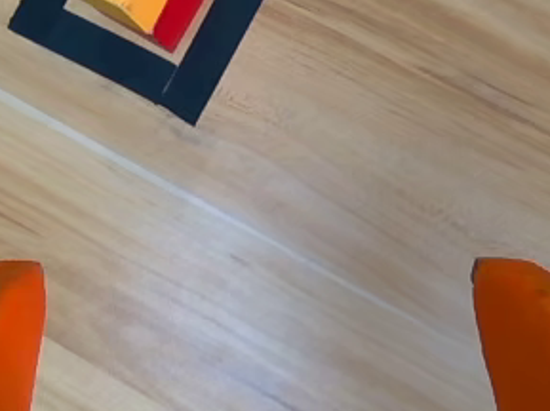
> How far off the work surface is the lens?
13.1 inches
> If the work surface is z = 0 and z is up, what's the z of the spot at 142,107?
0.0 inches
